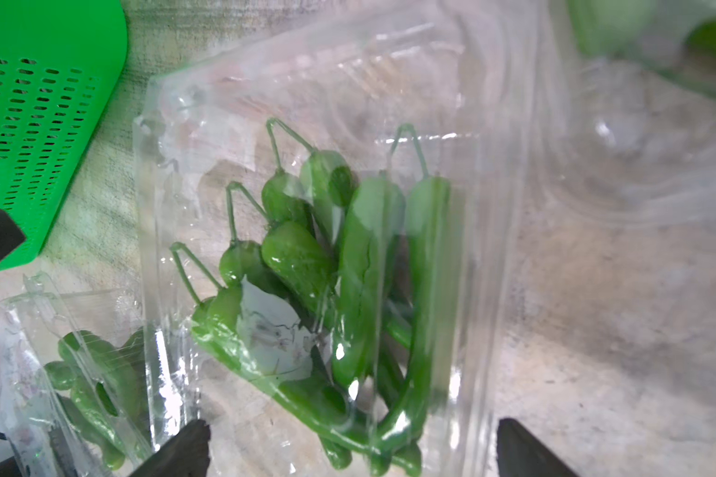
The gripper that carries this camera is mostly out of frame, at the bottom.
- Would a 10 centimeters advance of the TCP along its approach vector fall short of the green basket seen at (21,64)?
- Yes.
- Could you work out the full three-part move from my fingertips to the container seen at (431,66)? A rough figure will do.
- Right 3 centimeters, up 10 centimeters and forward 9 centimeters.
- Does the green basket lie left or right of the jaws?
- Left.
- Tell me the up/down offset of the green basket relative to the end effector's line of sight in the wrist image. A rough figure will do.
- Up 10 centimeters.
